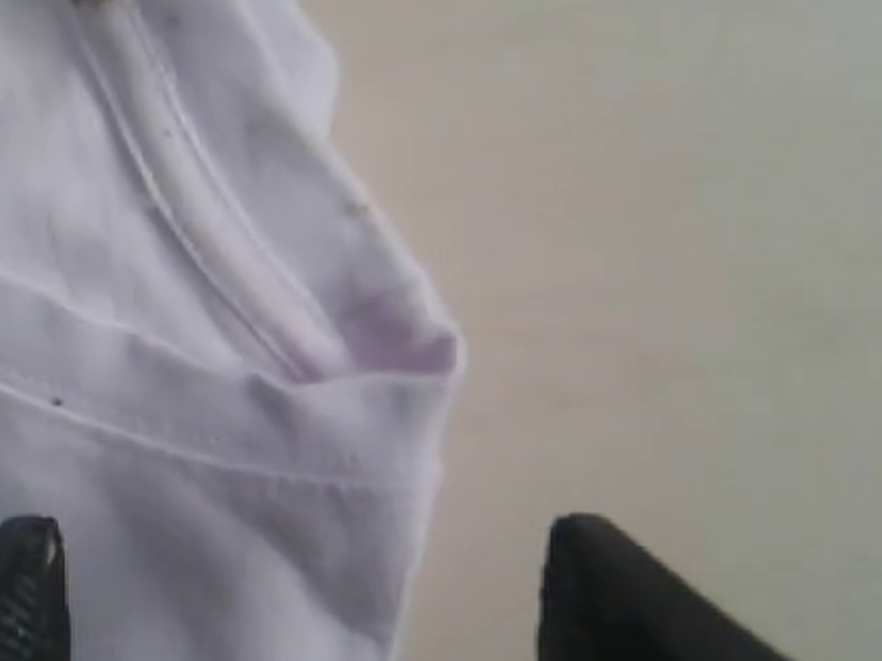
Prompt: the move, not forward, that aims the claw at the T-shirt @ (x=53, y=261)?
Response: Left: 3.8 centimetres and up: 2.6 centimetres.

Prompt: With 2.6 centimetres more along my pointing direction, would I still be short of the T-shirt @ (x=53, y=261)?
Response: Yep.

